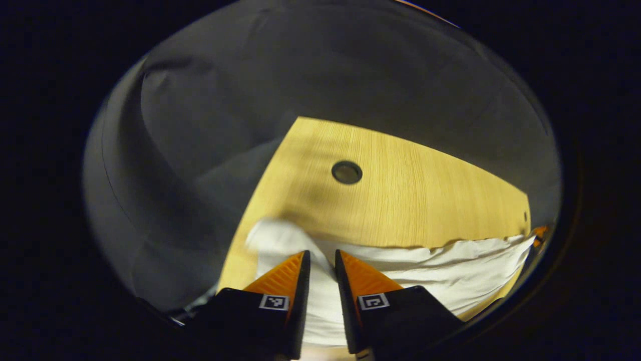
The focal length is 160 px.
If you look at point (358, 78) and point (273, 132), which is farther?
point (273, 132)

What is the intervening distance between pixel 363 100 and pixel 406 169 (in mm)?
189

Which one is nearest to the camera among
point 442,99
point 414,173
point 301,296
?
point 301,296

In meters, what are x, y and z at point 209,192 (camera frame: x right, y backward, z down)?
(-0.339, -0.406, 0.031)

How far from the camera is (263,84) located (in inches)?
10.65

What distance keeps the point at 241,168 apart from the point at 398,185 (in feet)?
1.33

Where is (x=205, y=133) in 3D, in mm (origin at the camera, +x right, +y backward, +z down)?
(-276, -295, -137)

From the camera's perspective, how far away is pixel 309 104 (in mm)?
332

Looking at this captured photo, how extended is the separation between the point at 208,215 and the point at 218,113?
369 millimetres

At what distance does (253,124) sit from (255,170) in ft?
0.51

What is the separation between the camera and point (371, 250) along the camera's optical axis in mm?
206

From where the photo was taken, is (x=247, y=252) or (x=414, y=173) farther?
(x=414, y=173)

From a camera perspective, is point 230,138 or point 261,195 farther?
point 230,138

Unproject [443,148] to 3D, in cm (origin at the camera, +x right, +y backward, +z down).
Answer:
(33.0, -32.3, -10.6)

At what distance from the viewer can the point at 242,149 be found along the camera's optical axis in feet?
1.26

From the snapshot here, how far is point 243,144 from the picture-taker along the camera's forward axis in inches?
14.83

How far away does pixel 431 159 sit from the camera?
0.33m

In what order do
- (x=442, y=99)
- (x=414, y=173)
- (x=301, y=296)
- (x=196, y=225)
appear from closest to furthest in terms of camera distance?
(x=301, y=296) < (x=442, y=99) < (x=414, y=173) < (x=196, y=225)

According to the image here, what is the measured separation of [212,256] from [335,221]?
1.862 ft

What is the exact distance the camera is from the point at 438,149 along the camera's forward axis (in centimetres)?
33.6

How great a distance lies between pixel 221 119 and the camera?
0.29 metres

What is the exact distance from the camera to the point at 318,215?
24.5 cm

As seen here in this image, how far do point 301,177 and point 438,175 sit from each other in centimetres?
31.2
